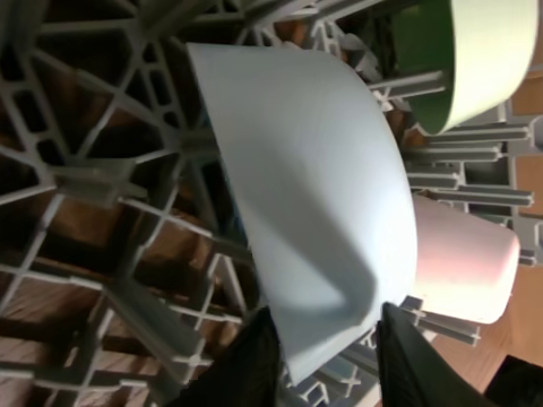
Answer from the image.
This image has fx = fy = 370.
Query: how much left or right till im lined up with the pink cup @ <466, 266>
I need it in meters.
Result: The sideways correction needed to align the end effector with the pink cup @ <466, 266> is 0.08 m to the right.
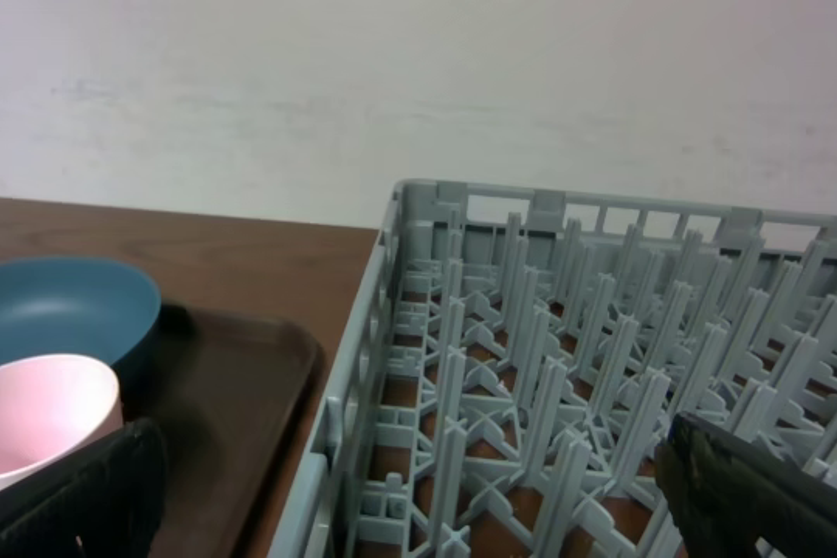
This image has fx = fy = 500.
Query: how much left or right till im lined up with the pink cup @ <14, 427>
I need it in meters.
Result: The sideways correction needed to align the end effector with the pink cup @ <14, 427> is 0.19 m to the left.
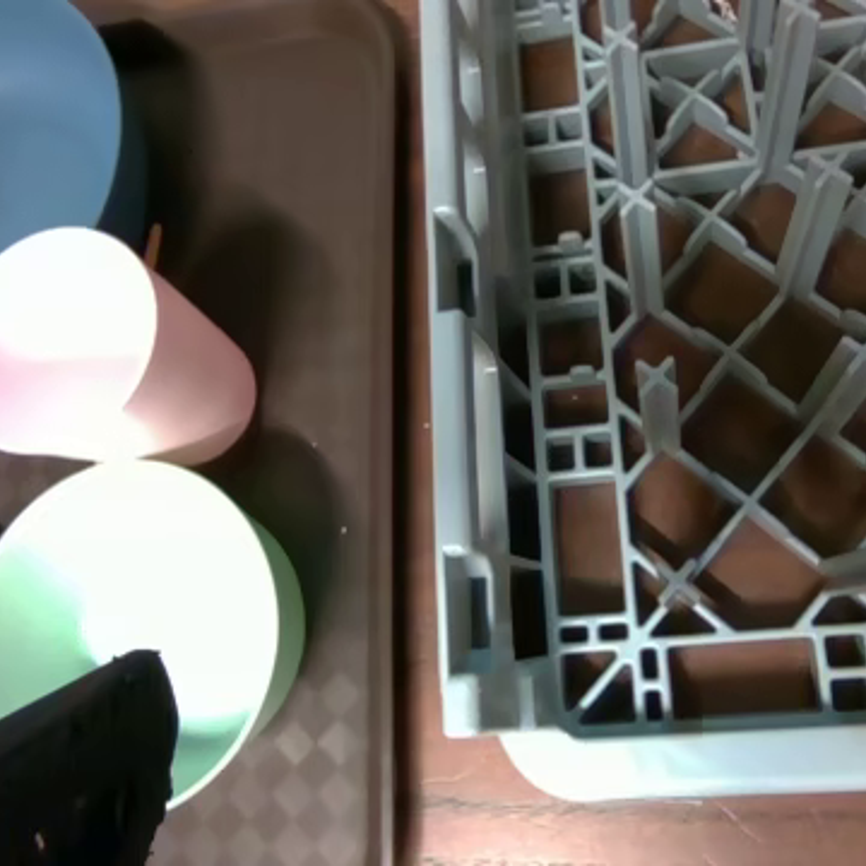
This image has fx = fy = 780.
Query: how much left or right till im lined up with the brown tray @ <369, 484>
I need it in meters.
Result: The sideways correction needed to align the end effector with the brown tray @ <369, 484> is 0.07 m to the left.
